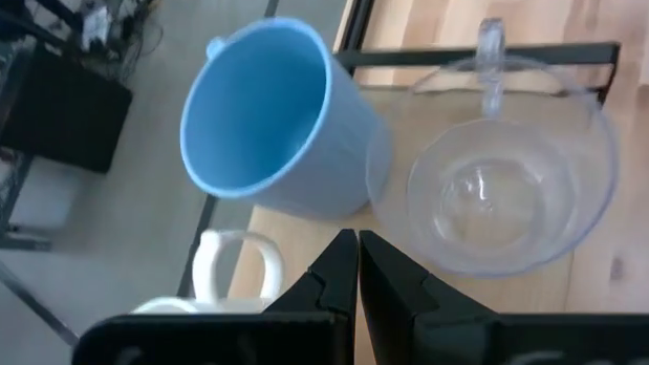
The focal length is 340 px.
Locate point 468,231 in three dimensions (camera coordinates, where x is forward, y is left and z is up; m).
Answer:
(0.162, -0.069, -0.023)

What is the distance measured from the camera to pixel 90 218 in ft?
7.399

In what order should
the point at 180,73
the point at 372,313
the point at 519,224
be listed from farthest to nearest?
the point at 180,73 > the point at 519,224 > the point at 372,313

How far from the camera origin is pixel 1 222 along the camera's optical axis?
235.7 centimetres

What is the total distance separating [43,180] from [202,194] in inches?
73.81

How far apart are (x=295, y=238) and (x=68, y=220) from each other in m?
2.803

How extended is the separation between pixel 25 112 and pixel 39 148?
0.212m

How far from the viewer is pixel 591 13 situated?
0.310 m

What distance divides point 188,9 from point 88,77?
800mm

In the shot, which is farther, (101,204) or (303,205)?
(101,204)

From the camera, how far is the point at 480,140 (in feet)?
0.546

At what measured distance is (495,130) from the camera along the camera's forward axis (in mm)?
165

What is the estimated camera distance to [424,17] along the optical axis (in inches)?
15.47

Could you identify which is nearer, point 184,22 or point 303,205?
point 303,205

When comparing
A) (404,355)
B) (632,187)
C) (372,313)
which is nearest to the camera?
(404,355)

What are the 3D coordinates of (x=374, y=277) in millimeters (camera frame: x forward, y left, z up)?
(80, -12, -22)

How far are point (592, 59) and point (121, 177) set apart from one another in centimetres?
252.0

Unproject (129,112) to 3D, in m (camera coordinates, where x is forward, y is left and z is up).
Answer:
(2.376, 1.369, 0.489)

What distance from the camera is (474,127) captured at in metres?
0.168

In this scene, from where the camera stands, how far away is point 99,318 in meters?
1.929

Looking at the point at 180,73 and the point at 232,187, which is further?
the point at 180,73

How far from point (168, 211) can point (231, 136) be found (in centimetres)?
190.7

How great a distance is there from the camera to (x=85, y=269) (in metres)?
2.124
